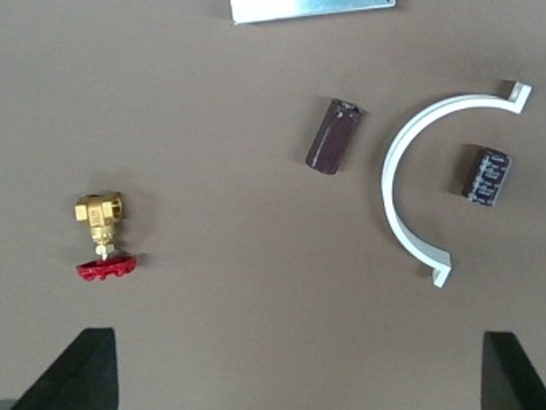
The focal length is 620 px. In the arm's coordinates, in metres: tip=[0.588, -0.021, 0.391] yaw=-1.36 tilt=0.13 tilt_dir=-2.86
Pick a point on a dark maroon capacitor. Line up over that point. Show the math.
Dark maroon capacitor: at (341, 119)
Going straight down, the gripper lands at: (322, 104)
Offset right in the picture ≈ 0.017 m
Offset up in the picture ≈ -0.010 m
Picture right, in the arm's axes = (cos(yaw), sin(yaw)) = (cos(-1.36), sin(-1.36)) = (0.209, -0.978)
Picture up, in the arm's axes = (-sin(yaw), cos(yaw)) = (0.978, 0.209)
Move = offset right · picture right + offset up · picture up = 0.017 · (0.209, -0.978) + (-0.010) · (0.978, 0.209) = (-0.006, -0.019) m
New position = tip + move = (0.588, -0.021) + (-0.006, -0.019) = (0.582, -0.040) m
Length of the move = √((-0.006)² + (-0.019)²) = 0.01992 m
Lined up before the move (within 0.02 m)? 0.01992 < 0.02, so yes
